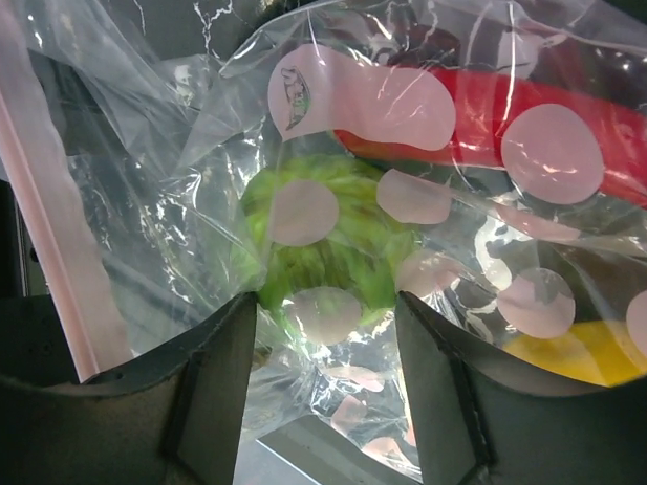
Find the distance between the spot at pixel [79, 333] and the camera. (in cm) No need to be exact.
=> Approximately 11 cm.
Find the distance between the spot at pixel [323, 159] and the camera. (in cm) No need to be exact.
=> Approximately 15 cm.
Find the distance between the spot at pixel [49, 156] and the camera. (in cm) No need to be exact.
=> Approximately 11 cm.
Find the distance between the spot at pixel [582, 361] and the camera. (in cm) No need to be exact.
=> Approximately 13 cm.
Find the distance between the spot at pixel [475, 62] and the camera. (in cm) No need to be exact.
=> Approximately 14 cm.
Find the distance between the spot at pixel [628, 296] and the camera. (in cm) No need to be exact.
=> Approximately 12 cm.
